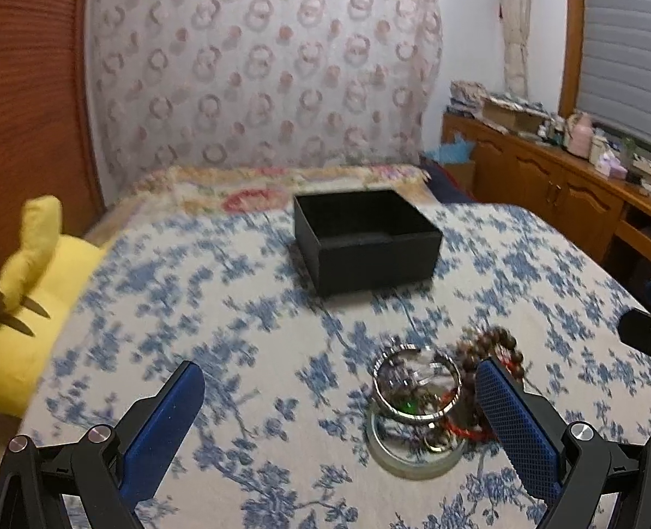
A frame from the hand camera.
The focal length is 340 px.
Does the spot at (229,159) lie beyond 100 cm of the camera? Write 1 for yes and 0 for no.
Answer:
1
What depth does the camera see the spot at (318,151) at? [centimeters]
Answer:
Around 216.7 cm.
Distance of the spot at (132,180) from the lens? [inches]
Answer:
It's 77.8 in away.
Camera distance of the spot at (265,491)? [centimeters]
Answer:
The camera is 16.3 cm from the spot at (265,491).
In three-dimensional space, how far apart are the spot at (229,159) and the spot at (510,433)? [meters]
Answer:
Approximately 2.233 m.
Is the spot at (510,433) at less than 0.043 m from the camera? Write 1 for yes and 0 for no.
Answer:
0
